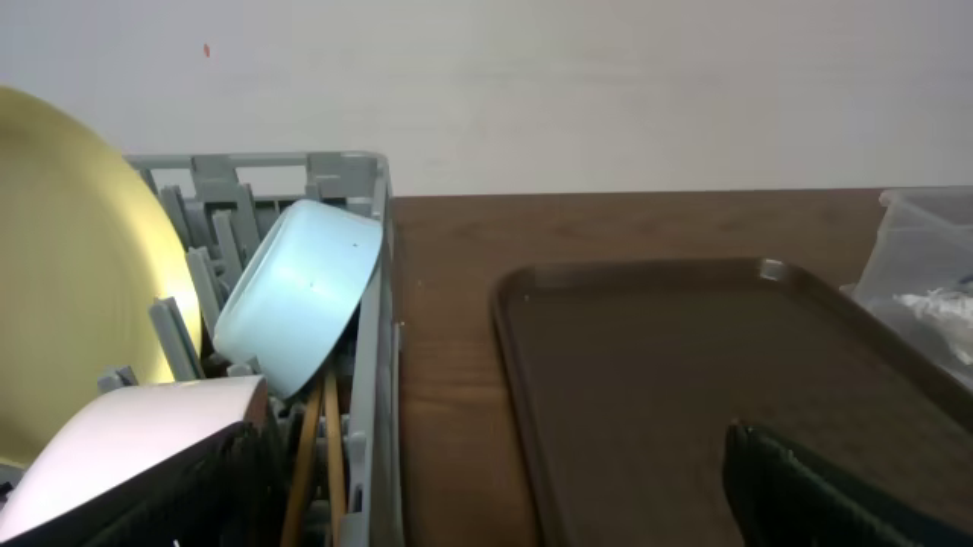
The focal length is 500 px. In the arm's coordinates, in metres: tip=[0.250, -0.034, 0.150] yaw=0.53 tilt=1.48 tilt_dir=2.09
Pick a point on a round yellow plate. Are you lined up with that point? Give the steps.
Round yellow plate: at (93, 259)
Spot straight below the gripper: below the picture
Gap right in the picture: about -0.223 m
Gap up in the picture: about 0.179 m
Picture right, in the arm's axes = (cos(yaw), sin(yaw)) = (cos(0.53), sin(0.53)) = (0.863, 0.506)
Picture up, in the arm's axes = (-sin(yaw), cos(yaw)) = (-0.506, 0.863)
Move = gap right * picture right + gap up * picture up = -0.223 * (0.863, 0.506) + 0.179 * (-0.506, 0.863) = (-0.283, 0.042) m
Goal = tip + move = (0.250, -0.034) + (-0.283, 0.042) = (-0.033, 0.008) m
Distance to move = sqrt((-0.283)^2 + 0.042^2) = 0.286 m
Lined up (within 0.02 m)? 0.286 >= 0.02, so no
